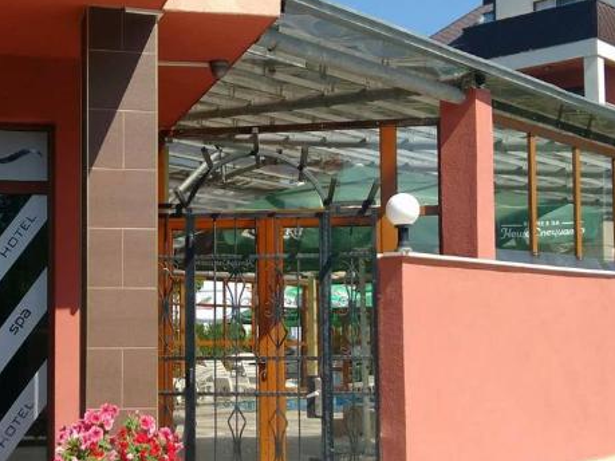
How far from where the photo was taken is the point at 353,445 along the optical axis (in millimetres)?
7160

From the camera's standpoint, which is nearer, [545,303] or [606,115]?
[545,303]

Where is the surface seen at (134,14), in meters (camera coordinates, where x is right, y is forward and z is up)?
(-0.97, 5.83, 1.22)

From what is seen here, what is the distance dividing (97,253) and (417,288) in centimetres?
229

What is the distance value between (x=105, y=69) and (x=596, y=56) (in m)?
22.5

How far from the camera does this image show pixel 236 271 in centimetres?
717

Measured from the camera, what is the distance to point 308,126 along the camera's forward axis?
9.85 m

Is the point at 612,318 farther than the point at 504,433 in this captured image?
Yes

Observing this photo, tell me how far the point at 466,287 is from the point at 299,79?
90.2 inches

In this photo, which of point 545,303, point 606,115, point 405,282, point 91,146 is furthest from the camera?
point 606,115

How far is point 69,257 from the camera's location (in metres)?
6.60

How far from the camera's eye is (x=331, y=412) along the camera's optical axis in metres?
6.92

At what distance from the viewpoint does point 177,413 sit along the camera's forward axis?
25.6 ft

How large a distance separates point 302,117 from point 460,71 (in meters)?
1.57

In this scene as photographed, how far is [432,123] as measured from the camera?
9565 mm

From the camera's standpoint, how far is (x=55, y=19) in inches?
231

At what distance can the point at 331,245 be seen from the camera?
707 cm

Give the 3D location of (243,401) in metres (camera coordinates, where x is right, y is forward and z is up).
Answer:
(-0.48, 7.86, -1.28)

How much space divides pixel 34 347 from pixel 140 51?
6.87 feet

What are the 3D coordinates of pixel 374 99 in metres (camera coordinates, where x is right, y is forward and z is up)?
(0.55, 9.03, 1.10)

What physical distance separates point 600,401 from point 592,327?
629 millimetres

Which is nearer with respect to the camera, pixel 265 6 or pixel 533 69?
pixel 265 6

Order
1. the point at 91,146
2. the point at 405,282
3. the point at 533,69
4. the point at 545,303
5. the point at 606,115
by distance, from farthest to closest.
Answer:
the point at 533,69
the point at 606,115
the point at 545,303
the point at 405,282
the point at 91,146
